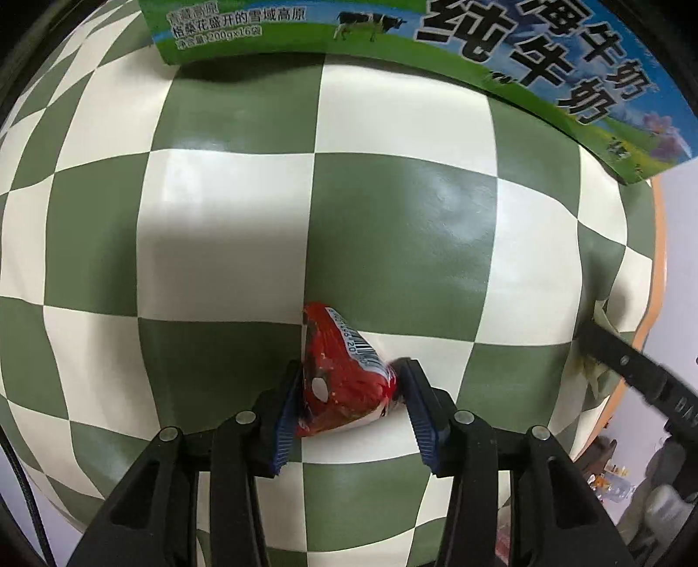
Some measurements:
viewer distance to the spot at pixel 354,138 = 9.6 centimetres
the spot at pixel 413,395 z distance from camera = 9.1 centimetres
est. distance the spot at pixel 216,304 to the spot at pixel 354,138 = 8.9 centimetres
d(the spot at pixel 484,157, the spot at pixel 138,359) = 19.4 centimetres
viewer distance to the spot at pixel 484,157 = 9.8 centimetres
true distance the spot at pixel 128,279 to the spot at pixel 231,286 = 5.8 centimetres
